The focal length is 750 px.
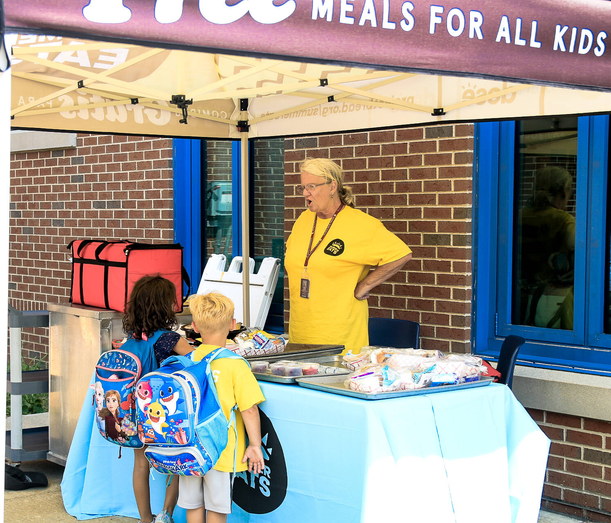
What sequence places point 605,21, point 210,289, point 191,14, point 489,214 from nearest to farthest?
point 191,14 < point 605,21 < point 489,214 < point 210,289

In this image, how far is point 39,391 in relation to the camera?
192 inches

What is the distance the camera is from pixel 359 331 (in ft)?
14.2

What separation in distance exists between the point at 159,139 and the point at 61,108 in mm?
2531

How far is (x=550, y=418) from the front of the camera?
14.6 feet

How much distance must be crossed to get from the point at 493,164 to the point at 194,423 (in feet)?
9.16

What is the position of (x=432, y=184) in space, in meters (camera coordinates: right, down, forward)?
(0.84, -0.51, 4.99)

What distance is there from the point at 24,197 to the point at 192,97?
19.1 ft

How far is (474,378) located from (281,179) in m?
3.31

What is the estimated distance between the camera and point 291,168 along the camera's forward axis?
19.3 ft

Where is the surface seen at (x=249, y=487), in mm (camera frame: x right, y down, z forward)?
(-254, 1032, 3418)

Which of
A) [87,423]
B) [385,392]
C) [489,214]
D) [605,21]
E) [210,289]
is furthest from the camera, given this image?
[210,289]

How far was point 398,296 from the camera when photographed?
5.22m

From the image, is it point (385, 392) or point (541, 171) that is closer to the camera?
point (385, 392)

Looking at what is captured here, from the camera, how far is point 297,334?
439 cm

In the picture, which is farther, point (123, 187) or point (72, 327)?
point (123, 187)

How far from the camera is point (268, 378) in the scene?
3330 mm

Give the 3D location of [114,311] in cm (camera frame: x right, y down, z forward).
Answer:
(-113, 30, 444)

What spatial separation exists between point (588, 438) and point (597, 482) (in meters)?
0.25

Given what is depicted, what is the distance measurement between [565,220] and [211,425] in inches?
105

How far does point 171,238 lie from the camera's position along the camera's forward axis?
23.1ft

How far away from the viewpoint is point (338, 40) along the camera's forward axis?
202 centimetres

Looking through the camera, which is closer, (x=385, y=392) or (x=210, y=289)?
(x=385, y=392)
